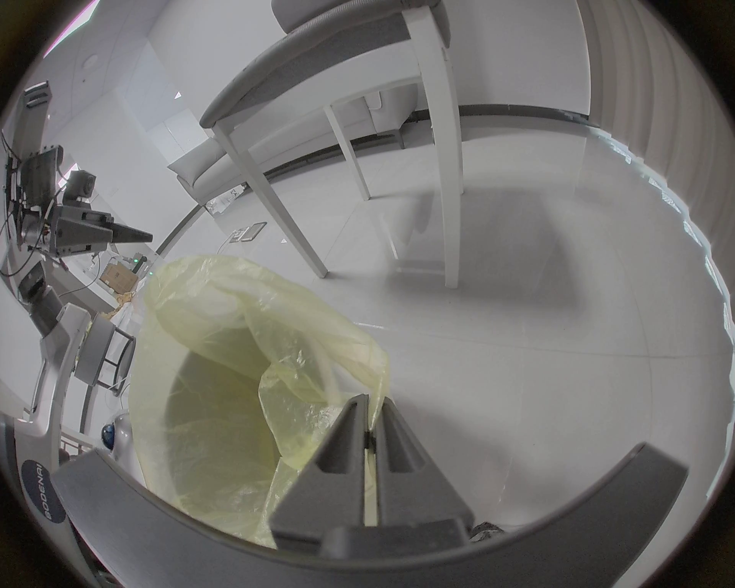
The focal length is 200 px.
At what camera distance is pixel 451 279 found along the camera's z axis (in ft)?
1.189

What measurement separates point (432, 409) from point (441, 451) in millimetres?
65

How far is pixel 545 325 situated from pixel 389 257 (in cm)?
36.5

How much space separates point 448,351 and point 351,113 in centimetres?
114.7

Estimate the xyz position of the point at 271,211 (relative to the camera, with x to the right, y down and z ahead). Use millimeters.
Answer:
(-197, -172, 367)

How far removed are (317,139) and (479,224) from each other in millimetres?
1084

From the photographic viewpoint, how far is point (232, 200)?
1799mm

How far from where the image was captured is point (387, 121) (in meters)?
0.789

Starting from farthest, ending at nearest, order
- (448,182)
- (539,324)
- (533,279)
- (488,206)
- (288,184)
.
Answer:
1. (288,184)
2. (488,206)
3. (533,279)
4. (539,324)
5. (448,182)

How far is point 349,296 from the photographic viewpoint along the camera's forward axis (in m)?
0.459

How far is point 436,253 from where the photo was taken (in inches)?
17.63

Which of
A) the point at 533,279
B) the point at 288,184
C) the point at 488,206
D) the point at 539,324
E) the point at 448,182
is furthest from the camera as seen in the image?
the point at 288,184

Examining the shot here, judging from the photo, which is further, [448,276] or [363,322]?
[363,322]

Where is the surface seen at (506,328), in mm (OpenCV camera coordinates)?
(242, 59, 300)

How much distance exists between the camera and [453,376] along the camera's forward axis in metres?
0.292

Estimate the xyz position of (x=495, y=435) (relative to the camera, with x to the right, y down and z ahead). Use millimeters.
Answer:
(187, 204, 219)

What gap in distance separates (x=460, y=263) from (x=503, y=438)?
1.108 feet

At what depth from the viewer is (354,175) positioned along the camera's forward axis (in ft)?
2.059

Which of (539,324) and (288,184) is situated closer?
(539,324)

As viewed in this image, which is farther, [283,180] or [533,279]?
[283,180]

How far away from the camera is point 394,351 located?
1.153 feet

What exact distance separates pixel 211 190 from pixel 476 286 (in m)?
2.474

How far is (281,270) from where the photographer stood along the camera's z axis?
2.046 ft
